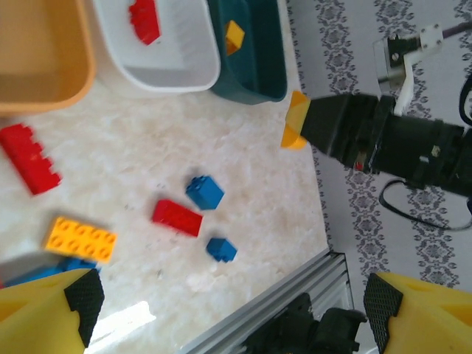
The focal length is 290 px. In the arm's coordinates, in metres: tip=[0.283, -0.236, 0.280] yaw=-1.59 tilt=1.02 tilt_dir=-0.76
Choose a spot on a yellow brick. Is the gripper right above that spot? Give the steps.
Yellow brick: pixel (71, 237)
Going straight down, the gripper lands at: (21, 258)
Gap right in the image ~ 0.034 m
Gap up in the image ~ 0.020 m
Image right, in the arm's axes = (cos(yaw), sin(yaw)) = (cos(-1.59), sin(-1.59)) = (-0.019, -1.000)
Image up, in the arm's axes = (-sin(yaw), cos(yaw)) = (1.000, -0.019)
Move = gap right * image right + gap up * image up = 0.034 * (-0.019, -1.000) + 0.020 * (1.000, -0.019) = (0.019, -0.034) m
Target = tip + move = (0.283, -0.236) + (0.019, -0.034) = (0.302, -0.270) m
Length of the move = sqrt(0.019**2 + (-0.034)**2) = 0.039 m
Lined up (within 0.02 m)? 0.039 >= 0.02, so no
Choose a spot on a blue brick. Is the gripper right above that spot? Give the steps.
Blue brick: pixel (205, 193)
Going straight down, the gripper lands at: (21, 258)
Gap right in the image ~ 0.193 m
Gap up in the image ~ 0.085 m
Image right, in the arm's axes = (cos(yaw), sin(yaw)) = (cos(-1.59), sin(-1.59)) = (-0.019, -1.000)
Image up, in the arm's axes = (-sin(yaw), cos(yaw)) = (1.000, -0.019)
Move = gap right * image right + gap up * image up = 0.193 * (-0.019, -1.000) + 0.085 * (1.000, -0.019) = (0.081, -0.195) m
Target = tip + move = (0.283, -0.236) + (0.081, -0.195) = (0.364, -0.431) m
Length of the move = sqrt(0.081**2 + (-0.195)**2) = 0.211 m
Lined up (within 0.02 m)? 0.211 >= 0.02, so no
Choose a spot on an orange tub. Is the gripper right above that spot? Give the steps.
Orange tub: pixel (46, 58)
Going straight down, the gripper lands at: (21, 258)
Gap right in the image ~ -0.011 m (measured parallel to the ground, though from here the point appears right of the landing spot)
Gap up in the image ~ 0.202 m
Image right, in the arm's axes = (cos(yaw), sin(yaw)) = (cos(-1.59), sin(-1.59)) = (-0.019, -1.000)
Image up, in the arm's axes = (-sin(yaw), cos(yaw)) = (1.000, -0.019)
Move = gap right * image right + gap up * image up = -0.011 * (-0.019, -1.000) + 0.202 * (1.000, -0.019) = (0.202, 0.007) m
Target = tip + move = (0.283, -0.236) + (0.202, 0.007) = (0.485, -0.229) m
Length of the move = sqrt(0.202**2 + 0.007**2) = 0.202 m
Lined up (within 0.02 m)? 0.202 >= 0.02, so no
